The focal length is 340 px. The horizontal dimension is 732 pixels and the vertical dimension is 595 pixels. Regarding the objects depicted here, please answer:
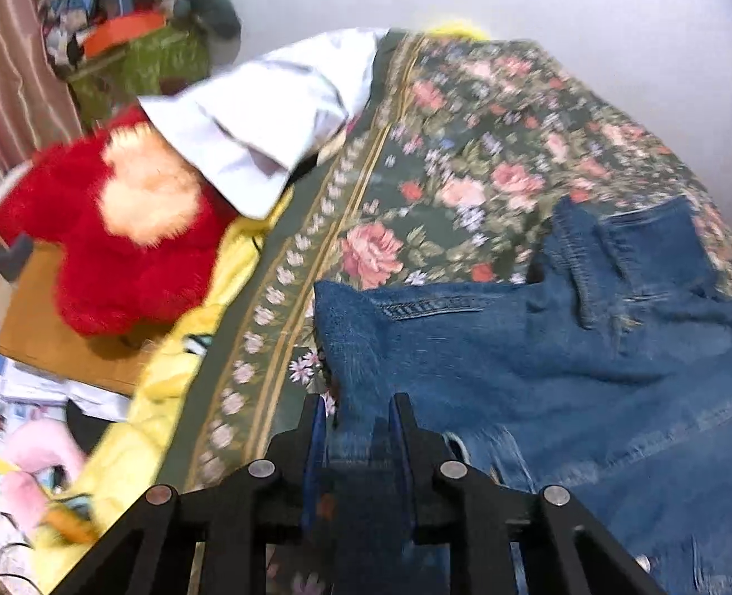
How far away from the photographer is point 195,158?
0.905ft

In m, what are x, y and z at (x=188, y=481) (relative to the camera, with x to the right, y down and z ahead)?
(-0.091, 0.093, 0.139)

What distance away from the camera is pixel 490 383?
0.643ft

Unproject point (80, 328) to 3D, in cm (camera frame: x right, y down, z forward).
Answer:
(-24.3, 2.2, 21.7)

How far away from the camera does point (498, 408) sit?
0.620 ft

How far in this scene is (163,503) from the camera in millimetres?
57

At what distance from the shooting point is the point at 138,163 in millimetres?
257

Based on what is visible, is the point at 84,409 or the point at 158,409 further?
the point at 84,409

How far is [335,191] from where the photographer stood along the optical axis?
0.294m

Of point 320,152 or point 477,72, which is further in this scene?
point 477,72

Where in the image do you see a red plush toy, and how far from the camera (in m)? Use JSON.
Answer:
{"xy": [134, 250], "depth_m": 0.247}

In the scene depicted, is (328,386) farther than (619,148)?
No

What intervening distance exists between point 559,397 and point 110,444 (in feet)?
0.994

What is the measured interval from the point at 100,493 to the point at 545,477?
0.273 m

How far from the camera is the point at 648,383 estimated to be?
19.0 cm

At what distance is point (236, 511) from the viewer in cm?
5.9

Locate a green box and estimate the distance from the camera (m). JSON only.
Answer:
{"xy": [134, 66], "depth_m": 0.740}

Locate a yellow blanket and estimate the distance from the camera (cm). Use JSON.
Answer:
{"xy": [178, 383], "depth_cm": 18.7}

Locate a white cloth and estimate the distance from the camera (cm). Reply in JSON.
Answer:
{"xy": [268, 122], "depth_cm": 33.1}

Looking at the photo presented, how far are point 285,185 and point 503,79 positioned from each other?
376mm

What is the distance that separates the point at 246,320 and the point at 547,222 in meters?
0.255

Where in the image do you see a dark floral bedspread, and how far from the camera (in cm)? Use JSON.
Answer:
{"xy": [468, 155], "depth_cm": 34.1}

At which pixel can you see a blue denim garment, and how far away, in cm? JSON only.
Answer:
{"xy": [551, 378], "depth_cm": 20.7}
